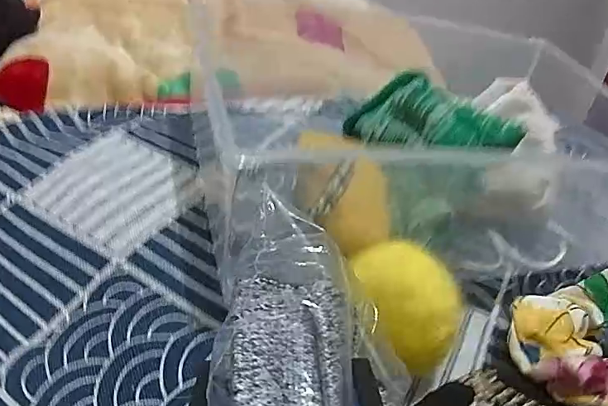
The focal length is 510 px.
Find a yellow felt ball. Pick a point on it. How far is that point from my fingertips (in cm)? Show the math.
Where the fingertips would meet: at (286, 381), depth ≈ 13.1 cm
Yellow felt ball: at (408, 297), depth ≈ 16.5 cm
Forward = object depth - fingertip depth = 16.5 - 13.1 = 3.4 cm
Right of the fingertips ≈ 4.0 cm
Down from the fingertips ≈ -1.9 cm
Straight-line distance = √(forward² + right² + down²) = √(3.4² + 4.0² + (-1.9)²) = 5.6 cm
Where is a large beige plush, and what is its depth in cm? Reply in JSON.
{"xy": [155, 36], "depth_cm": 63.7}
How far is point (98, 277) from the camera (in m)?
0.198
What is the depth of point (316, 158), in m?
0.154
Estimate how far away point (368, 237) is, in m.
0.188
